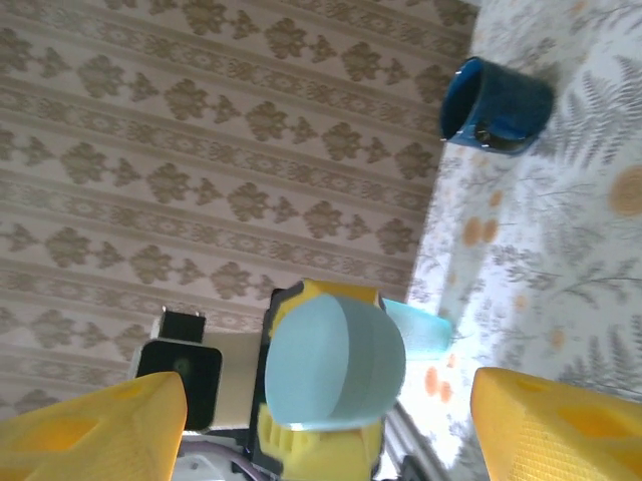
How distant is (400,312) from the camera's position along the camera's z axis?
1.583 ft

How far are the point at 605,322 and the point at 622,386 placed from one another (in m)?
0.05

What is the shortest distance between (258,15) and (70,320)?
0.60 metres

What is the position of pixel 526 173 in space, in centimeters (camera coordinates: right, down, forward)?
(21.6, -7.1, 41.6)

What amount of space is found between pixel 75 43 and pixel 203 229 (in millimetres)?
352

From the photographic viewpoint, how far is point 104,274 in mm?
656

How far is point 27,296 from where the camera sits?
0.64m

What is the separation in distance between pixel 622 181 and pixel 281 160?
495mm

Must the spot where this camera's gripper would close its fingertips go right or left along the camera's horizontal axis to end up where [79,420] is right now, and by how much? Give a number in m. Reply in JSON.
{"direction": "left", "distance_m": 0.046}

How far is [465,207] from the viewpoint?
0.53m

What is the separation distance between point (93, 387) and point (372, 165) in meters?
0.62

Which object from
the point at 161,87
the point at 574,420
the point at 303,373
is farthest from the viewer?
the point at 161,87

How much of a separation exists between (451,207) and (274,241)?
0.30m

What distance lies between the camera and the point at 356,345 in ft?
0.35

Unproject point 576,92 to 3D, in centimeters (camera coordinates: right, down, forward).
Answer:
(24.0, -14.1, 36.9)

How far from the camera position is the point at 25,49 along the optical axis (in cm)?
60.3

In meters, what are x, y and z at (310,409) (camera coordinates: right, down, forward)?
(-0.004, 0.050, 0.115)

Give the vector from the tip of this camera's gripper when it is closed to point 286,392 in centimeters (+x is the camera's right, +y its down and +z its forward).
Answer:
(-1.4, 1.5, 3.6)

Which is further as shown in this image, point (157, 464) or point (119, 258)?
point (119, 258)

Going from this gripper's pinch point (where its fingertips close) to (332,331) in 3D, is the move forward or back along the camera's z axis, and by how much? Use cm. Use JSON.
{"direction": "forward", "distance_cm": 2.1}

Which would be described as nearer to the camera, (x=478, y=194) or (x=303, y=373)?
(x=303, y=373)

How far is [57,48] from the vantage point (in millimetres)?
609

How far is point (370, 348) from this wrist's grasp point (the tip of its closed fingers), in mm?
21

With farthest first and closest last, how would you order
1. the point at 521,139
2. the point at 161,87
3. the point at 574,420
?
the point at 161,87, the point at 521,139, the point at 574,420

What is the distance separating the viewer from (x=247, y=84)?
657mm

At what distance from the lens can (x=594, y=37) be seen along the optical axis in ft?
1.19

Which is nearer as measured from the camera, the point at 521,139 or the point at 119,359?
the point at 521,139
